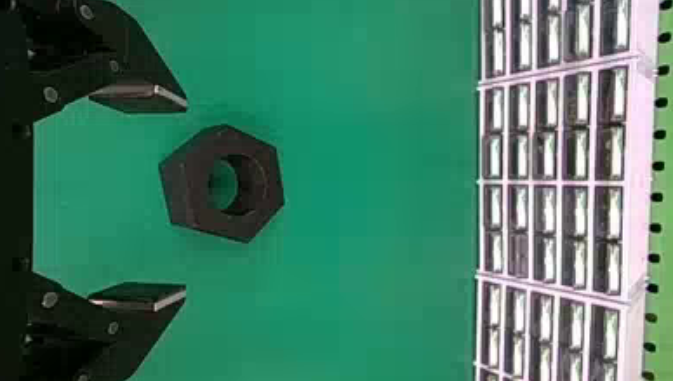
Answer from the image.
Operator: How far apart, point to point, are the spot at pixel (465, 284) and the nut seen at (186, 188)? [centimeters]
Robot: 51.6 cm
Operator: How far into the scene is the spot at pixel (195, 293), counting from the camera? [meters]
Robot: 0.338 m
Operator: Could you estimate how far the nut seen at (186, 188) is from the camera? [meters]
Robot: 0.278 m
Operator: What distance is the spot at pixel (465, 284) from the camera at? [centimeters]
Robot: 63.8 cm
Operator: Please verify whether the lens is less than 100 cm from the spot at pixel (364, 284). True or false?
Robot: true
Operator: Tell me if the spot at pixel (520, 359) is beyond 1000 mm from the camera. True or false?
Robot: false
